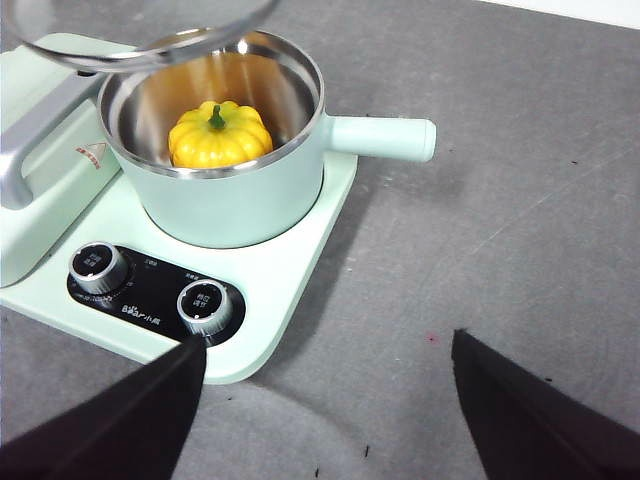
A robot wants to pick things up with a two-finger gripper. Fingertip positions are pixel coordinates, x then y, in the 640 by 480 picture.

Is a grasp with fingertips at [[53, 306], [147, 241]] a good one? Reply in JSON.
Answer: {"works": false, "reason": "blocked"}

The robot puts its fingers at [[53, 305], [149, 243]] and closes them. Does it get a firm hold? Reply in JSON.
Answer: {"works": false, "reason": "blocked"}

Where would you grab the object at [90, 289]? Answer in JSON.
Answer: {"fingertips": [[75, 241], [136, 303]]}

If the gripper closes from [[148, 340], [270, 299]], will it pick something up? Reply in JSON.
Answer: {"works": true}

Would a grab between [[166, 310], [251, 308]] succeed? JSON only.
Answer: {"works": true}

